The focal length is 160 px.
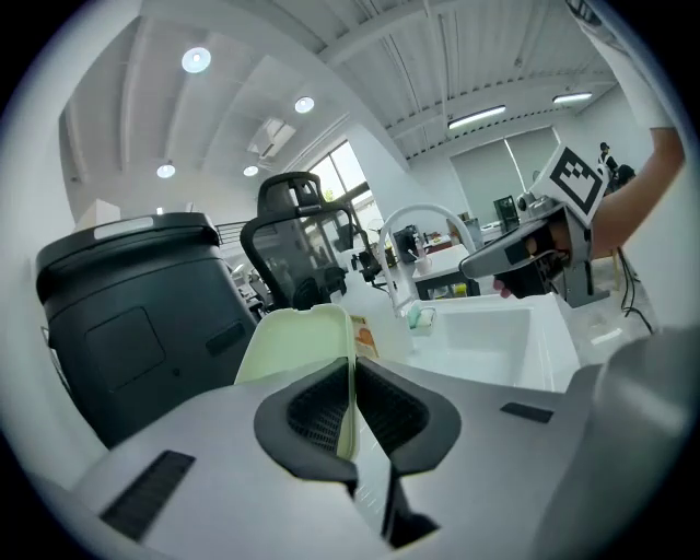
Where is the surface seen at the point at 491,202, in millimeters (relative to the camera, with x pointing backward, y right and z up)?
(-3517, 3888, 2081)

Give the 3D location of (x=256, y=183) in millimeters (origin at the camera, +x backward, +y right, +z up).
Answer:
(-5441, -3661, 3712)

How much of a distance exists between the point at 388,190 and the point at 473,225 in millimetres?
2465

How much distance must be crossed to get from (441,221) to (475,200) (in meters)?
1.166

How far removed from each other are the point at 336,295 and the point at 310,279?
5.30 inches

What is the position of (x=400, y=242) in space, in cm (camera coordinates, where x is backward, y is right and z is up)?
(-431.0, 135.7, 97.2)

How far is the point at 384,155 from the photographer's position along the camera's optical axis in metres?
4.063

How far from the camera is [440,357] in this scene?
47.8 centimetres

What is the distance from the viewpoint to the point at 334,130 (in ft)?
13.724

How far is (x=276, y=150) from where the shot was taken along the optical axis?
4.530m

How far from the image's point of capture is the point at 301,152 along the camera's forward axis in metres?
4.586

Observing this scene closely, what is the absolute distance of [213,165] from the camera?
396.9 cm

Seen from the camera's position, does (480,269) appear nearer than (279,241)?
Yes

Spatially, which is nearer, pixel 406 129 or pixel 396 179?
pixel 406 129

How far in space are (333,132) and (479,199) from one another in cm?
487.1

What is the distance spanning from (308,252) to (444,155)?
16.472 ft

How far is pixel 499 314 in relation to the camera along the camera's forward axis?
393 mm

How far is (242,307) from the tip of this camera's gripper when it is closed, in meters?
0.470

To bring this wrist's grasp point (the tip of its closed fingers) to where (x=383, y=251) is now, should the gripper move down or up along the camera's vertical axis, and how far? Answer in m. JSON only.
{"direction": "up", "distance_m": 0.119}

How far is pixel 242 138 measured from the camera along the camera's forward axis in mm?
3704

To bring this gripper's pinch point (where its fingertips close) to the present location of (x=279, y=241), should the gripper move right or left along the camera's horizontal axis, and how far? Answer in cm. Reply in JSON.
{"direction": "left", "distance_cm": 27.2}

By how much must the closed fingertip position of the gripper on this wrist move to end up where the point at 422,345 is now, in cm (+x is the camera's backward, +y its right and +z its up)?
(-34.5, 20.9, -14.8)

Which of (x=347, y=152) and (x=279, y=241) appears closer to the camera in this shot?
(x=279, y=241)

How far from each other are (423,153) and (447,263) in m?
4.394

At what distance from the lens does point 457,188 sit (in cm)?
369.1

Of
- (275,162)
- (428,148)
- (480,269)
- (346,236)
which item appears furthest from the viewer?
(275,162)

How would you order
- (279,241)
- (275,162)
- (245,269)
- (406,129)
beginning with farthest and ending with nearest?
(245,269)
(275,162)
(406,129)
(279,241)
